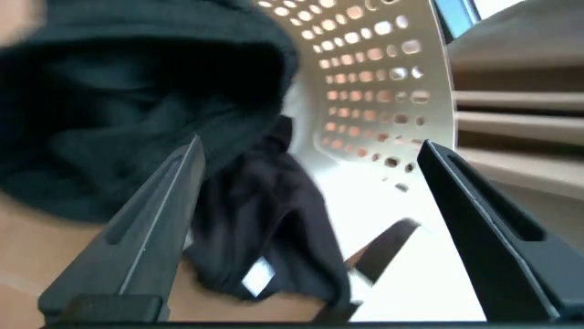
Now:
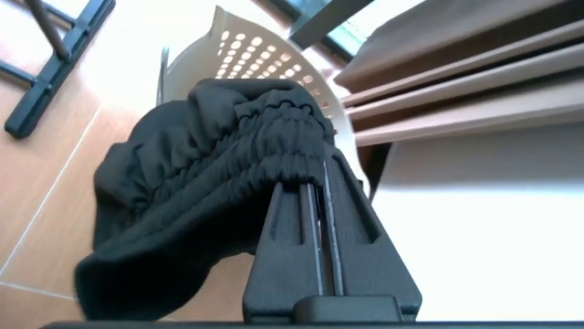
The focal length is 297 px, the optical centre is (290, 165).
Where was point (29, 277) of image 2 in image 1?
out of view
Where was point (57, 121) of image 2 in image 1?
out of view
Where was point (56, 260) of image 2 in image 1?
out of view
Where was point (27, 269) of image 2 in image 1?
out of view
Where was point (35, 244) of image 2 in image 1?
out of view
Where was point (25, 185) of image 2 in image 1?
out of view
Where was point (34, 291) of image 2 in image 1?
out of view
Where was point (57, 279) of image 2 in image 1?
out of view
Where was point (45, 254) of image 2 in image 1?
out of view
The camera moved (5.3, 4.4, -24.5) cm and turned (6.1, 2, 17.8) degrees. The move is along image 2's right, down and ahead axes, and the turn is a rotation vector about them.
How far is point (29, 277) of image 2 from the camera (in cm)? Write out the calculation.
In image 1: out of view, so can't triangulate
Estimated depth: about 59.5 cm
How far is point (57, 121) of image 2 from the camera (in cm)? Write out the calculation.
In image 1: out of view, so can't triangulate
Estimated depth: about 63.0 cm
